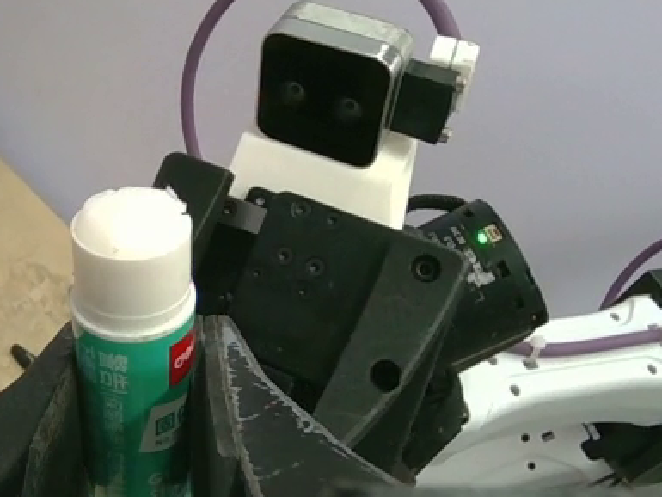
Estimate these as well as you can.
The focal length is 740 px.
what's the gap in depth from point (224,171) to point (535,398)
Use centimeters. approx. 19cm
From the camera, how far is point (360,227) in centimeters? approx. 23cm
Check: point (511,349) nearer than 30cm to camera? (Y/N) N
